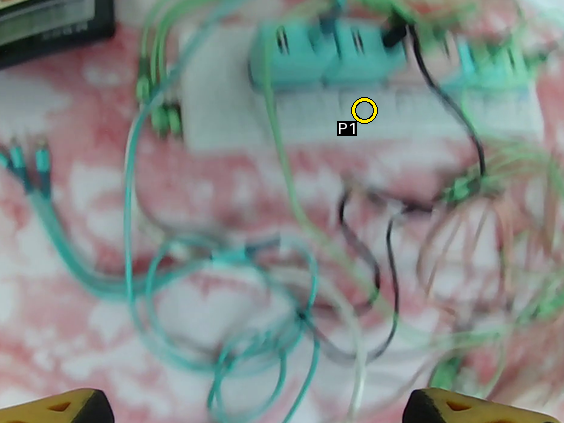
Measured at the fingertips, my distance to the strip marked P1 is 20.5 centimetres.
